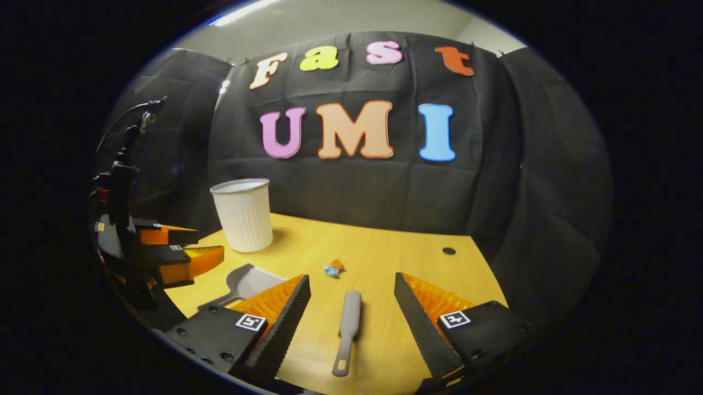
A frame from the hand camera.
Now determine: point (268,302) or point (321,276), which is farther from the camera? Point (321,276).
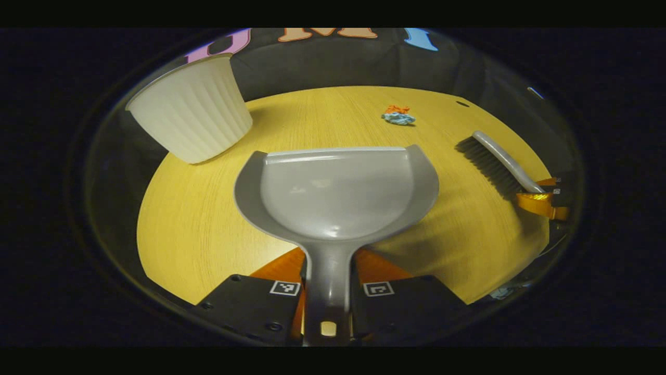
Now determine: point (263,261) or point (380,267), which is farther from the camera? Point (263,261).
